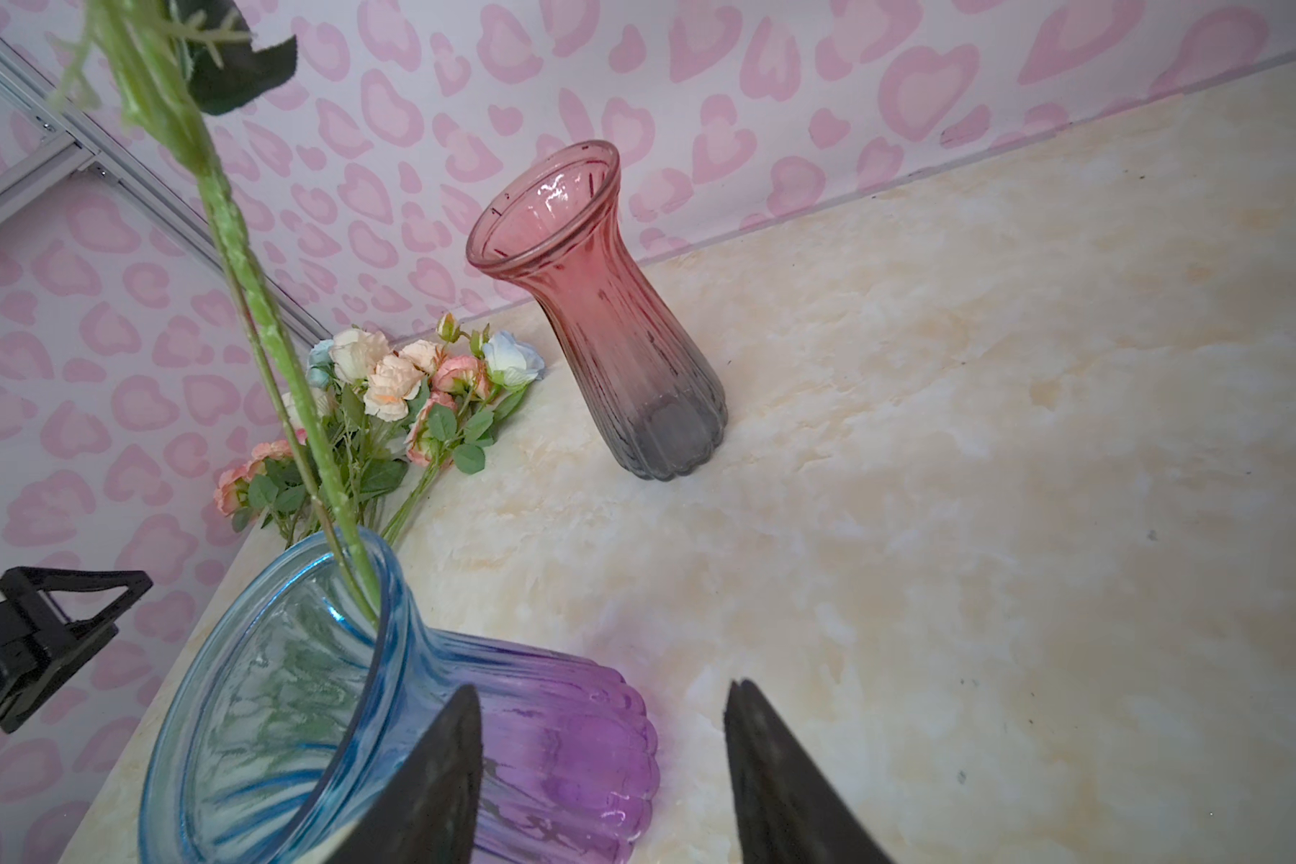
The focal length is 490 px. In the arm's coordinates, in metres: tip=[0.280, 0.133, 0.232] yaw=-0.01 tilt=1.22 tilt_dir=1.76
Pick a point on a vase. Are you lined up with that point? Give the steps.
Vase: at (549, 208)
Going straight down, the gripper lands at: (803, 808)
Offset right in the picture ~ -0.046 m
Offset up in the picture ~ 0.277 m
Picture right, in the arm's axes = (cos(yaw), sin(yaw)) = (cos(-0.01), sin(-0.01)) = (1.000, -0.010)
Picture up, in the arm's axes = (-sin(yaw), cos(yaw)) = (0.010, 1.000)
Move = offset right * picture right + offset up * picture up = -0.046 * (1.000, -0.010) + 0.277 * (0.010, 1.000) = (-0.043, 0.277) m
New position = tip + move = (0.280, 0.133) + (-0.043, 0.277) = (0.237, 0.410) m
Length of the move = sqrt((-0.043)**2 + 0.277**2) = 0.280 m
Lined up (within 0.02 m)? 0.280 >= 0.02, so no
